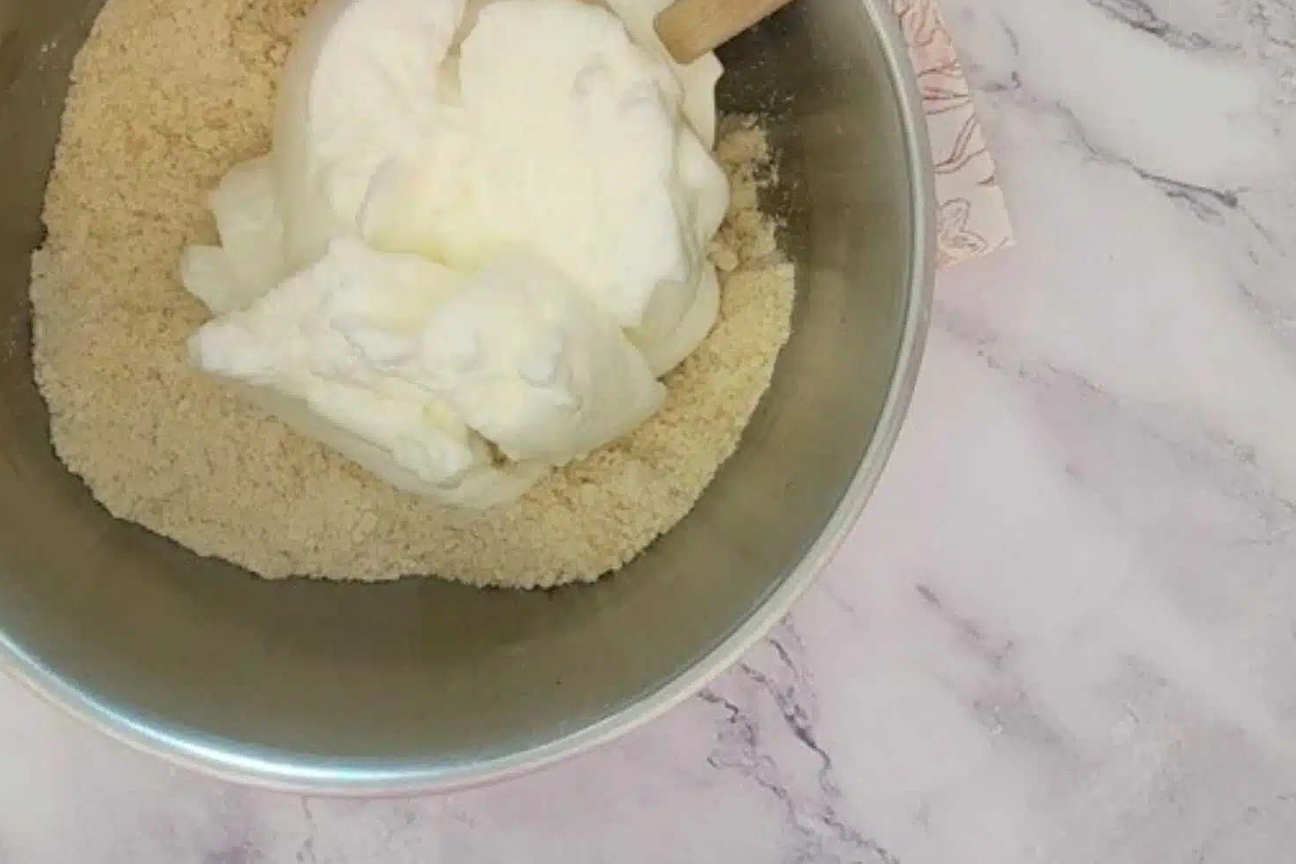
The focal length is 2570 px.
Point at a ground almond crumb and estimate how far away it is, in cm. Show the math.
Location: (152, 208)
Edges: (78, 53), (620, 562)
Span in the image = √((620 - 78)² + (562 - 53)²) = 744 px
Actual span ≈ 16.8 cm
Depth = focal length · actual span / span in the image = 2570 · 16.8 / 744 = 58.0 cm
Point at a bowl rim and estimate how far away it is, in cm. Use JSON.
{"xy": [280, 763], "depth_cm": 51.7}
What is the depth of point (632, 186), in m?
0.539
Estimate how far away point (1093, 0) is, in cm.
62.4
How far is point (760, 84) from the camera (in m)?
0.572
